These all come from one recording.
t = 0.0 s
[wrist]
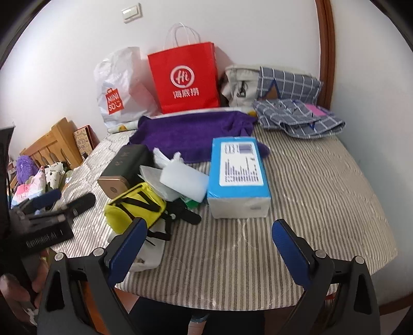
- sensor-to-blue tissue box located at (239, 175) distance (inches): 9
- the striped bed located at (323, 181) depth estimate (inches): 11
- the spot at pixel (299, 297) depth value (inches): 6
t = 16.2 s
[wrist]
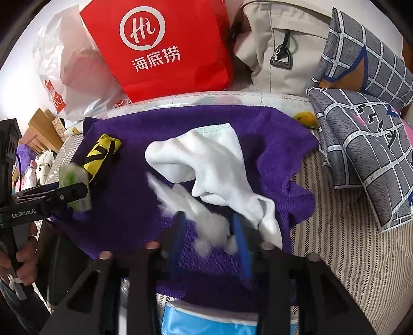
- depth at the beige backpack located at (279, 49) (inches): 6
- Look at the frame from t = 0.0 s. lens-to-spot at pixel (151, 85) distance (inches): 22
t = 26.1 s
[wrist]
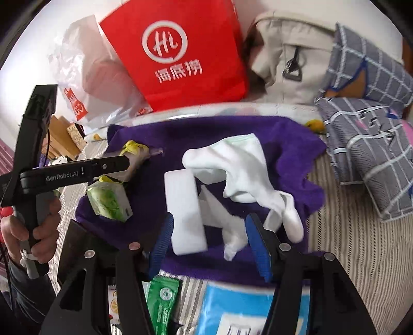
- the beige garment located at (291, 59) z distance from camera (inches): 7
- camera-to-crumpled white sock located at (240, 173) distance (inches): 6
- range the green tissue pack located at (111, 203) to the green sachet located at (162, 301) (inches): 6
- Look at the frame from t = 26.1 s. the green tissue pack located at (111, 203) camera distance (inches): 7
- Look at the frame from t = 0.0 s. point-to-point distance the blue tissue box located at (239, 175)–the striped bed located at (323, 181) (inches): 8
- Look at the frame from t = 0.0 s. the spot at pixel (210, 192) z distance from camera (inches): 9
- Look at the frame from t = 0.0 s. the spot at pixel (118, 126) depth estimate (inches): 22
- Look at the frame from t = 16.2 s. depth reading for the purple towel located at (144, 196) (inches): 7
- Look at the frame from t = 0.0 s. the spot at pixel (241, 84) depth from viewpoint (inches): 20
